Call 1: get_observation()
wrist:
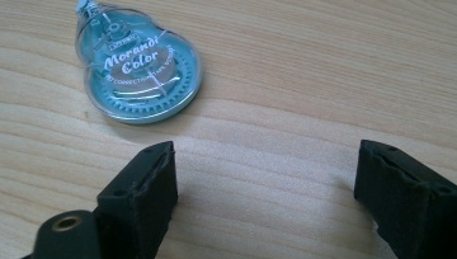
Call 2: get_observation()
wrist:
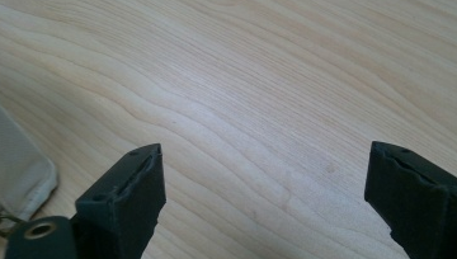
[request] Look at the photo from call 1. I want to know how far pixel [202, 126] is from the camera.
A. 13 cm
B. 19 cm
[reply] A
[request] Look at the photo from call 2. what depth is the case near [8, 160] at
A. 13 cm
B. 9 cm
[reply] A
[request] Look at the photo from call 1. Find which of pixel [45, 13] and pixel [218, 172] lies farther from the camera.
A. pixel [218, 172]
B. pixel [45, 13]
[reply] B
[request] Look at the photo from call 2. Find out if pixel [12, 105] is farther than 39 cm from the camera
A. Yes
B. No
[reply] B
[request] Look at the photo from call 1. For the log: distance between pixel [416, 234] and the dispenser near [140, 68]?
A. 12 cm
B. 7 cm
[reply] A
